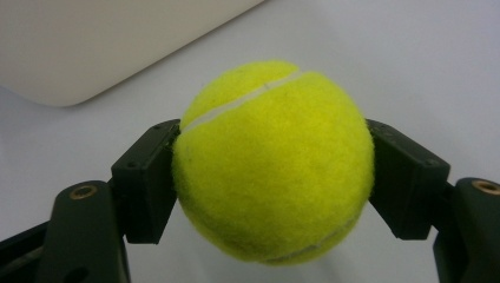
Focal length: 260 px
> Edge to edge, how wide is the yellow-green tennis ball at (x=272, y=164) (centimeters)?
6.3 centimeters
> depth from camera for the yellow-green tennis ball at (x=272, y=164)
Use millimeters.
69 millimeters
